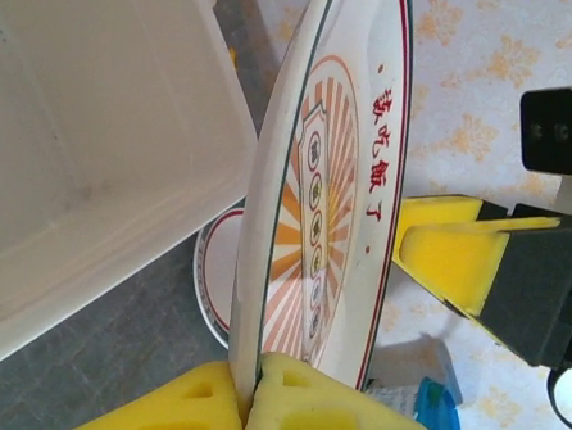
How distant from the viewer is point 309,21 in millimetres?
89

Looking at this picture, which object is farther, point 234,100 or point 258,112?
point 258,112

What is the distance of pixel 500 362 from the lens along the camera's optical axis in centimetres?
68.3

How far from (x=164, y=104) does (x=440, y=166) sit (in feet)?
1.333

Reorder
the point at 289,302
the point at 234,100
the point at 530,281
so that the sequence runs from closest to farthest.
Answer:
the point at 289,302 < the point at 530,281 < the point at 234,100

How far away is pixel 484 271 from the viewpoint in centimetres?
20.2

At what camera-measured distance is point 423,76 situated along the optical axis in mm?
626

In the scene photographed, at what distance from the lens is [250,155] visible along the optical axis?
1.083ft

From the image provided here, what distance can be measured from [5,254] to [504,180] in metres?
0.535

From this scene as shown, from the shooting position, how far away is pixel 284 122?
0.271 feet

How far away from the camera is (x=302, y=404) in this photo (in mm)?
74

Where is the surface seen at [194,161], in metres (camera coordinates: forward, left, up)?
(0.349, 0.064, 0.038)

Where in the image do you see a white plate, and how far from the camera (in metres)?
(336, 172), 0.166 metres

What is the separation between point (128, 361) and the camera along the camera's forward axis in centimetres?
43.3

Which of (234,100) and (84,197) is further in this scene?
(84,197)

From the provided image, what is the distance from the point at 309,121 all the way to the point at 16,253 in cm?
31.2

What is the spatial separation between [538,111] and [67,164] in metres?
0.346

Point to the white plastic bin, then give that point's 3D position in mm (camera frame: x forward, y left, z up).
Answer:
(100, 81), at (378, 144, 104)

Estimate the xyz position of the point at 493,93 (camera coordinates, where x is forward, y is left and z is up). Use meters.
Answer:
(0.592, -0.237, 0.140)
